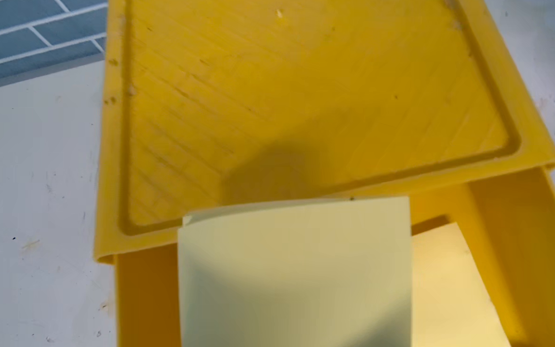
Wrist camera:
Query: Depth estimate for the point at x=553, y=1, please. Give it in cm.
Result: roughly 39.2 cm
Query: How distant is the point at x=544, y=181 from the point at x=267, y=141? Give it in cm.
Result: roughly 11.7 cm
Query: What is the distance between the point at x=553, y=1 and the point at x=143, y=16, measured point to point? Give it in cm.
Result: roughly 49.2 cm
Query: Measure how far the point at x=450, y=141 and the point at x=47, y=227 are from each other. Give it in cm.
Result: roughly 45.6 cm
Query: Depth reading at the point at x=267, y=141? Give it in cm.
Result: roughly 13.8 cm
